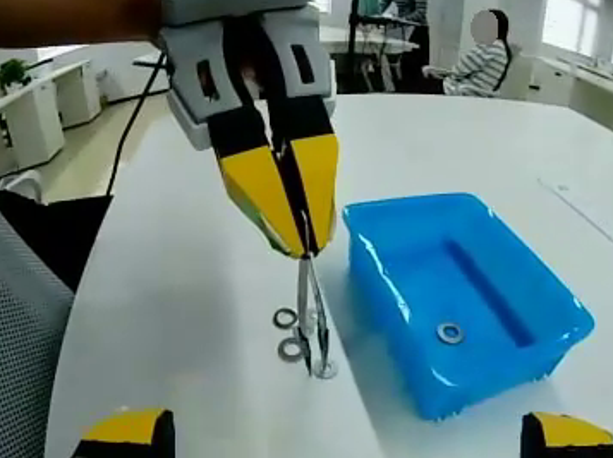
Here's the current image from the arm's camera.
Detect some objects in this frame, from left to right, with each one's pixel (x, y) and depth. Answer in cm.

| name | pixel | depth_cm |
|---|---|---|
| white cabinet | [78, 93] | 273.4 |
| metal washer | [285, 318] | 25.4 |
| metal washer | [289, 349] | 23.3 |
| metal washer | [449, 333] | 24.6 |
| blue plastic tray | [467, 314] | 26.2 |
| white cabinet | [550, 84] | 259.5 |

